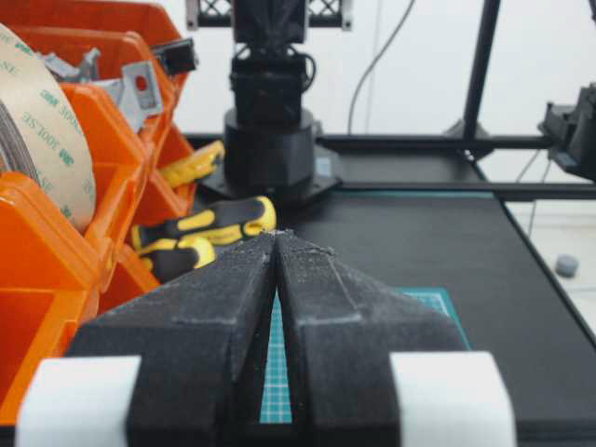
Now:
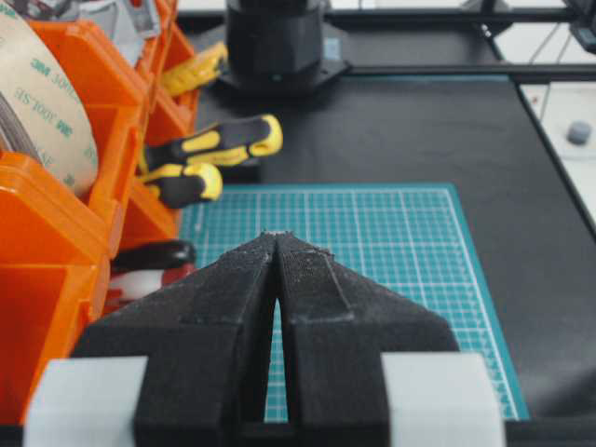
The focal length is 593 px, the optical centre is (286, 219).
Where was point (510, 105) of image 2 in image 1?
[497, 219]
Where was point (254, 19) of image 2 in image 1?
[250, 134]
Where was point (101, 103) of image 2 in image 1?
[103, 162]
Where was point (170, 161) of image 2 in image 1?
[165, 237]
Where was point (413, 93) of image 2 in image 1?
[402, 207]
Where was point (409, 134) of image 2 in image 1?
[399, 243]
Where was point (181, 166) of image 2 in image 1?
[175, 240]
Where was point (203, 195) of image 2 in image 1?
[196, 267]
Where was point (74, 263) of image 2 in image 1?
[63, 288]
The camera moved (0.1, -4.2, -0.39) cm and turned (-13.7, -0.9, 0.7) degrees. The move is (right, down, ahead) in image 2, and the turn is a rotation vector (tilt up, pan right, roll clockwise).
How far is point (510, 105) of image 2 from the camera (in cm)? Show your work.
Same point in image 1: (497, 219)
Lens distortion: small
Corrected for the turn = (497, 219) rotated by (13.7, 0.9, -0.7) degrees = (513, 71)
Disparity in y = 71 − 105 = -34 px
Pixels from centre = 71 − 219 = -148 px
Depth = (focal length × move down − pixels from centre × move ahead) / disparity = (593 × (-4.2) − (-148) × (-0.39)) / (-34) = (-2490.6 − 57.72) / (-34) = -2548.32 / (-34) = 75.0 cm
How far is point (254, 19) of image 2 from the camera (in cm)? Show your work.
Same point in image 1: (250, 134)
Lens distortion: small
Corrected for the turn = (250, 134) rotated by (13.7, 0.9, -0.7) degrees = (255, -18)
Disparity in y = -18 − 19 = -37 px
Pixels from centre = -18 − 219 = -237 px
Depth = (focal length × move down − pixels from centre × move ahead) / disparity = (593 × (-4.2) − (-237) × (-0.39)) / (-37) = (-2490.6 − 92.43) / (-37) = -2583.03 / (-37) = 69.8 cm
